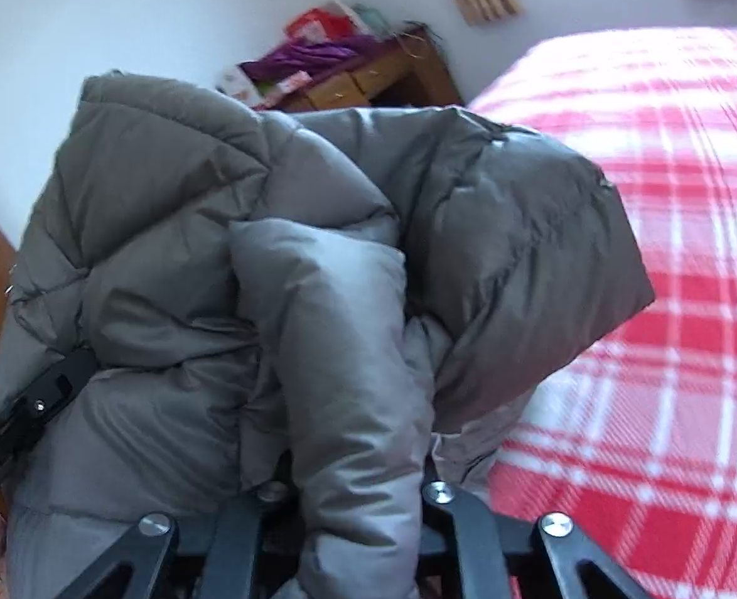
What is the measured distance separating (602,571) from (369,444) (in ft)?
0.18

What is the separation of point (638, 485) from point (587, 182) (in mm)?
134

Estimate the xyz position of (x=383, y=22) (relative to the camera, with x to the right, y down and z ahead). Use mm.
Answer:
(116, -1732, 1956)

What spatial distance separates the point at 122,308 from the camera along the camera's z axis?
110mm

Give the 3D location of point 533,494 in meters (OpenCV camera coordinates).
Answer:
(0.080, 0.091, 0.154)

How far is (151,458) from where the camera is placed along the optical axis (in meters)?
0.11

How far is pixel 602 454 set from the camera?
15.0 cm

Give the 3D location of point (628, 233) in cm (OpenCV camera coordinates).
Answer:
(8.6, -2.3, 10.5)

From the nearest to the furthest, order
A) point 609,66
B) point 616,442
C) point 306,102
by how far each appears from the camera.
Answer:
point 616,442 < point 609,66 < point 306,102

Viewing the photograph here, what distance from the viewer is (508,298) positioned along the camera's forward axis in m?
0.11

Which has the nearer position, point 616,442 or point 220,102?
point 220,102

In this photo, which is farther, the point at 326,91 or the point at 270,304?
the point at 326,91

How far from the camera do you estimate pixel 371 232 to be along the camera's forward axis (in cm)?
11.6

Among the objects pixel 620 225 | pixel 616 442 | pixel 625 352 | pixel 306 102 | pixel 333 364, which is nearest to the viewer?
pixel 333 364

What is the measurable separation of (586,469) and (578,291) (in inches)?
3.91

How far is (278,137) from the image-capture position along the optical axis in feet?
0.38

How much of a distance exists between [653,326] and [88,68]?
2.10 m

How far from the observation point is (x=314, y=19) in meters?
1.71

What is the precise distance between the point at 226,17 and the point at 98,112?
2.21m

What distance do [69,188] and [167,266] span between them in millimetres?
71

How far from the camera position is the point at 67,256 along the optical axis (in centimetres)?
12.8

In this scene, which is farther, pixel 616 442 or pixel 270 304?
pixel 616 442

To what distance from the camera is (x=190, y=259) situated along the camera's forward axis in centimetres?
10.8
